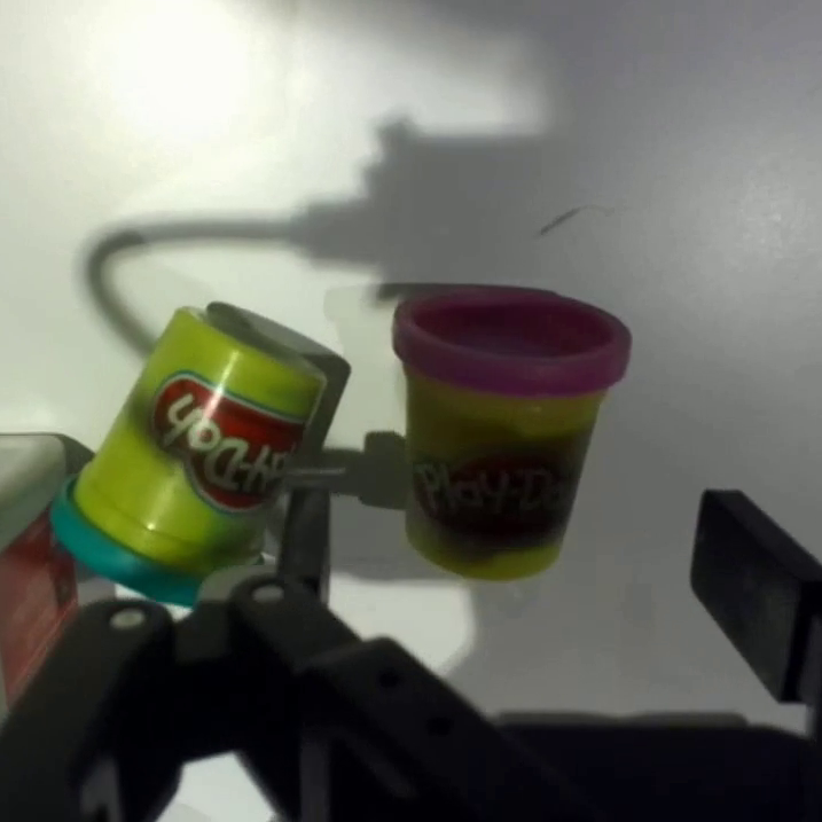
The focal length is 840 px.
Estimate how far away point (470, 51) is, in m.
0.190
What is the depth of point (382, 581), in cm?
23.3
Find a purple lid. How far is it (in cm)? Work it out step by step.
Position in the image: (467, 344)
Edges: (394, 331), (629, 351)
Apparent size = √((629 − 394)² + (351 − 331)²) = 236 px
Real size ≈ 4.8 cm
Depth = focal length × real size / apparent size = 840 × 4.8 / 236 = 17.1 cm
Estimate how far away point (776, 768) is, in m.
0.089
